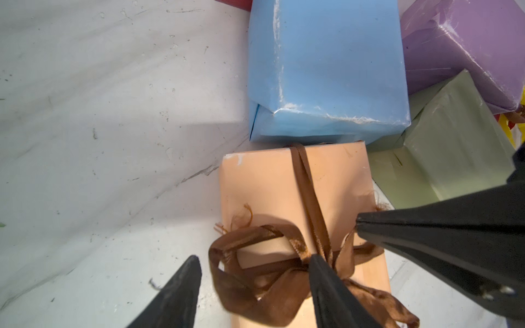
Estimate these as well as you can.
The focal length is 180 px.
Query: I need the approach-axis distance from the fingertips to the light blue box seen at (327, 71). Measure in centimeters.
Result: 9.6 cm
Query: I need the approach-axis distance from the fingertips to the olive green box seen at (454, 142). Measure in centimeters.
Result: 11.4 cm
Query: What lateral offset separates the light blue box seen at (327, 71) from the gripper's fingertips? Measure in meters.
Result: 0.054 m to the right
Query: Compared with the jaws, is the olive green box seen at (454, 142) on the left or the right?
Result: right
